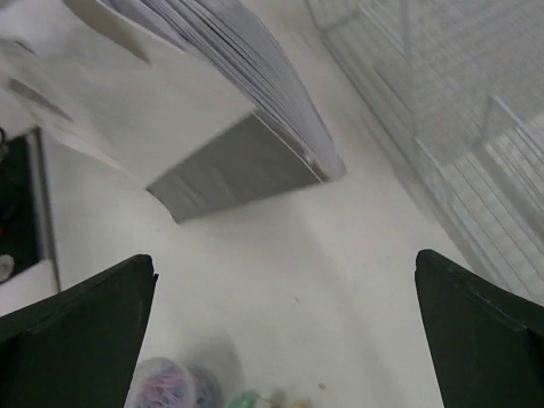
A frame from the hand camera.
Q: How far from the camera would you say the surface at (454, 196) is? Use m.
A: 0.362 meters
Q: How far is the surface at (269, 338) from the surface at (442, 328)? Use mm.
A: 262 millimeters
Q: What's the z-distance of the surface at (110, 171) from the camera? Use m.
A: 0.513 meters
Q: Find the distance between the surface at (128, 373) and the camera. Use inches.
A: 5.1 inches
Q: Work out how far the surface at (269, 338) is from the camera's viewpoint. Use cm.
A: 36.6 centimeters
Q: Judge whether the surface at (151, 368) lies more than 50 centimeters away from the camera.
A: no
